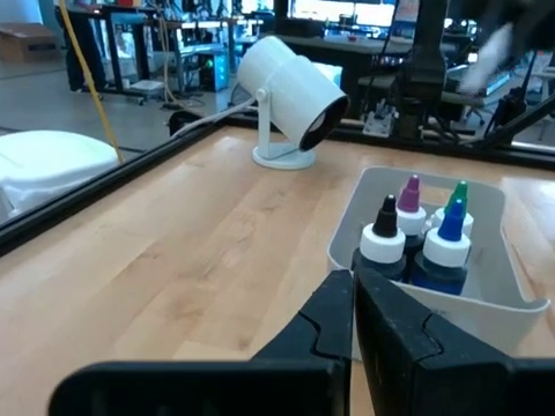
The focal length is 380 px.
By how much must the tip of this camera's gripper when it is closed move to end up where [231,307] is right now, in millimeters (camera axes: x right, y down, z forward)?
(-58, 62, 205)

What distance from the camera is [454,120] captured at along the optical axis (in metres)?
0.910

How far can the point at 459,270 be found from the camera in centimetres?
23.5

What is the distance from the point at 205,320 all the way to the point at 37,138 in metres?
1.280

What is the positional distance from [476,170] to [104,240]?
0.572 meters

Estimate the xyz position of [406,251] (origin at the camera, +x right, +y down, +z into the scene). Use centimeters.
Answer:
(9.2, 3.1, 25.9)

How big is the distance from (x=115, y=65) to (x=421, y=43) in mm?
3879

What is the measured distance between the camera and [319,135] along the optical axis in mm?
588

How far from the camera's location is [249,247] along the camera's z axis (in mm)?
393

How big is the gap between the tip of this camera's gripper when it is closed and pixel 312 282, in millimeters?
241

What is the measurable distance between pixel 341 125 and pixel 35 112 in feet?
11.377

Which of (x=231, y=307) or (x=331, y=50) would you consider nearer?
(x=231, y=307)

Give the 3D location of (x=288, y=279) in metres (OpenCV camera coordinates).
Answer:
(0.011, 0.066, 0.348)

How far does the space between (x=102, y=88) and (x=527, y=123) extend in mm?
4198

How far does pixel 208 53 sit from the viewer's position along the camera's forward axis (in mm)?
4020

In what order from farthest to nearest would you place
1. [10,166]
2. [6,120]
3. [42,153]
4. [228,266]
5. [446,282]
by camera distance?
[6,120] > [42,153] > [10,166] > [228,266] > [446,282]

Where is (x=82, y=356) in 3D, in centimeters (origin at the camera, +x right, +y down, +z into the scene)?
(-13.3, 10.2, 26.8)

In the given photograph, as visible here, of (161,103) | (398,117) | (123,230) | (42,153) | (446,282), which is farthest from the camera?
(161,103)

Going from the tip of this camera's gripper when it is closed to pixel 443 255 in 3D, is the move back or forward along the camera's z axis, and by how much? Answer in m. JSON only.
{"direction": "forward", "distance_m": 0.123}

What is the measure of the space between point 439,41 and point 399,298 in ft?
2.199

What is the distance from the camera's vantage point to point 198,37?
4086mm

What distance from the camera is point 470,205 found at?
0.359 metres

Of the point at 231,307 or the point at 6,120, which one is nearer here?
the point at 231,307

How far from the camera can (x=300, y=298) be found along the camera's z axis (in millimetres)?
324

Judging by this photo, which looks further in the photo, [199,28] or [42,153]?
[199,28]

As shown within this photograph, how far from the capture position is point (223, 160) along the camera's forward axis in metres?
0.608

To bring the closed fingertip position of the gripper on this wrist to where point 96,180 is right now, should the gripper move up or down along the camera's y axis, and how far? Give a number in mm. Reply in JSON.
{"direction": "up", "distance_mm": 54}
